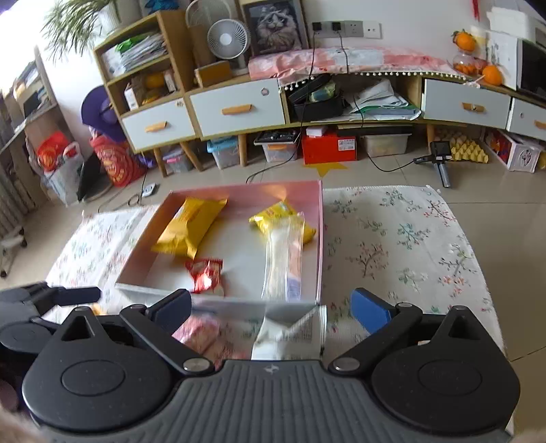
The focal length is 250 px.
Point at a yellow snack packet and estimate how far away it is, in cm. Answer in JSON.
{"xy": [188, 226], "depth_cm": 33.3}
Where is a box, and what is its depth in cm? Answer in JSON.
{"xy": [328, 148], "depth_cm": 100.1}
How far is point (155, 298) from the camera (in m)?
0.267
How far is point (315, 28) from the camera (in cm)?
83.2
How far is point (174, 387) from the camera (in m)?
0.047
